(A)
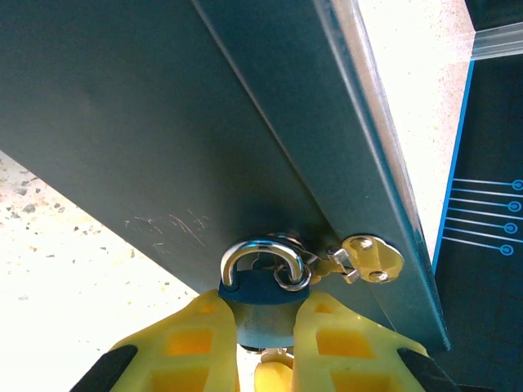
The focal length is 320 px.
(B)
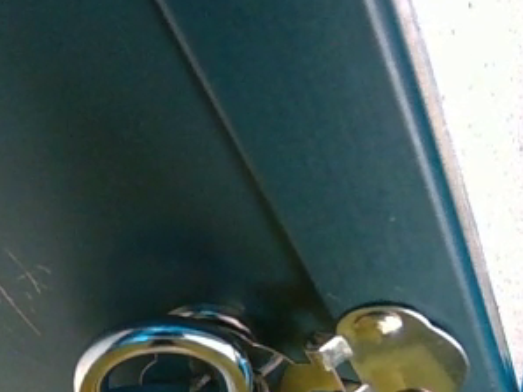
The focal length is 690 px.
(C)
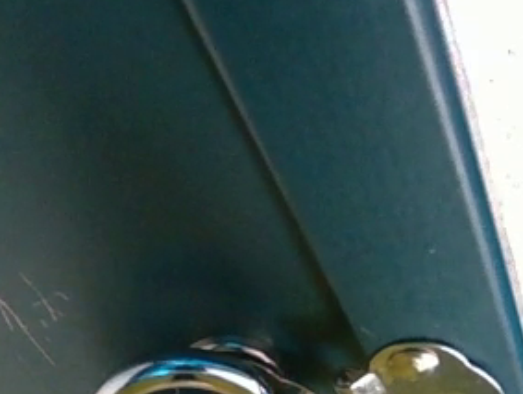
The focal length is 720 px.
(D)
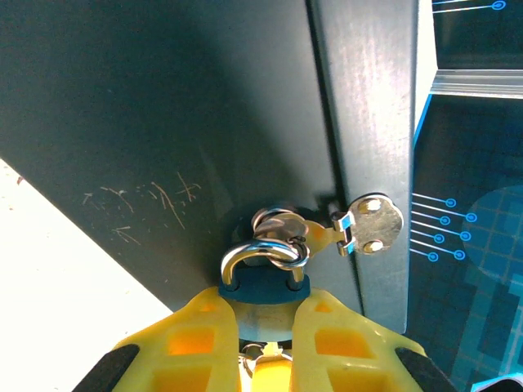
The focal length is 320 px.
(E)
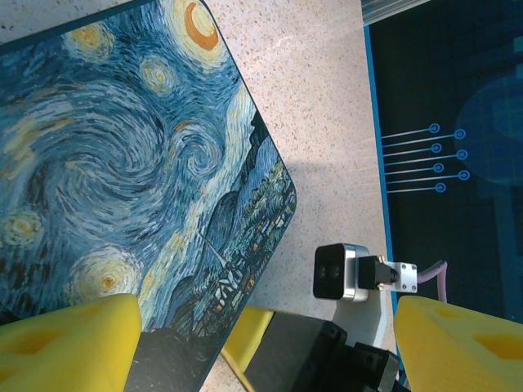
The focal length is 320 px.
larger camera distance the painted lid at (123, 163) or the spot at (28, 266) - The painted lid at (123, 163).
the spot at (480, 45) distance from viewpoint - 53.9 centimeters.
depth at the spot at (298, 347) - 18.4 centimeters.
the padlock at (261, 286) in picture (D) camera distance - 8.3 centimeters.
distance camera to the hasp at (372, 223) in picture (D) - 7.8 centimeters.
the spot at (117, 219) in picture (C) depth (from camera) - 6.7 centimeters.
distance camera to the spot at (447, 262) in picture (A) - 57.9 centimeters.
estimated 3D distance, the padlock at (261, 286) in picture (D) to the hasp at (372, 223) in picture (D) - 3.2 centimeters.
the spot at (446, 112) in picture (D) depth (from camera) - 67.5 centimeters.
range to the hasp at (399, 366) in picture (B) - 8.0 centimeters.
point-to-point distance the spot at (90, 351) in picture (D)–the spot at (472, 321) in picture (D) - 59.3 centimeters.
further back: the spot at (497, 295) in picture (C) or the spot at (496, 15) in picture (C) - The spot at (496, 15) in picture (C).
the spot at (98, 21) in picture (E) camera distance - 10.3 centimeters.
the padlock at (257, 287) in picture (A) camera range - 8.2 centimeters.
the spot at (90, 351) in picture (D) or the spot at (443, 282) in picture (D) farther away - The spot at (443, 282) in picture (D).
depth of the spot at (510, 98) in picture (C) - 41.1 centimeters.
